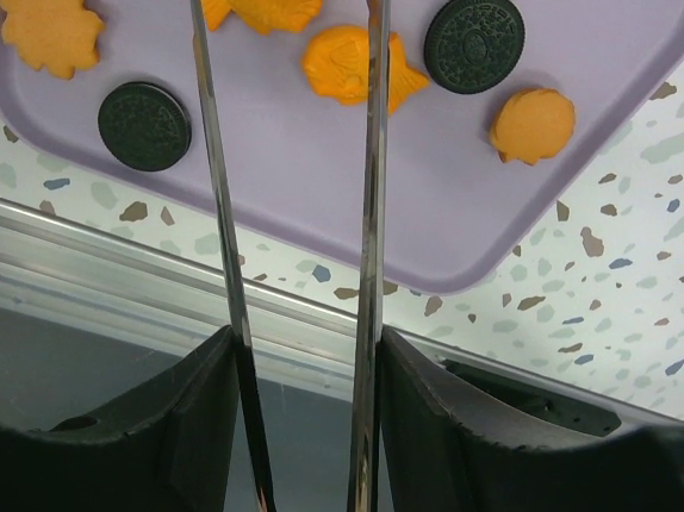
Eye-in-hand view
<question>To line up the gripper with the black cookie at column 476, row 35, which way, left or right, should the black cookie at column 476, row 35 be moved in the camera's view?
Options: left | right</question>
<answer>left</answer>
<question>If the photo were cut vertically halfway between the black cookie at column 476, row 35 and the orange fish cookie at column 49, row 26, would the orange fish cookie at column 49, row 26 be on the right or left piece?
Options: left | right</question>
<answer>left</answer>
